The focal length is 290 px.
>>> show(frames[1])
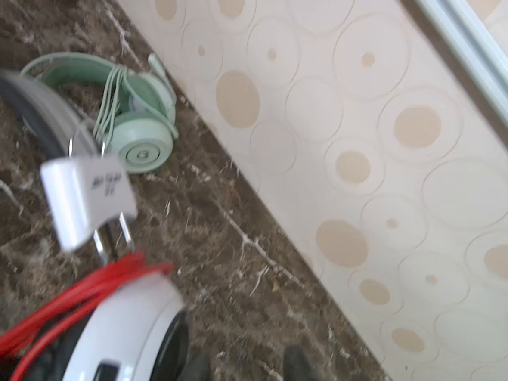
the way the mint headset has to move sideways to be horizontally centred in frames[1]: right.
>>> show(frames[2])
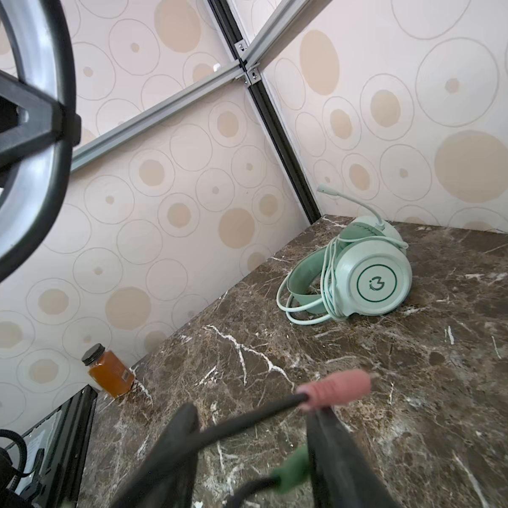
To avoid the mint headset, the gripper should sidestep left.
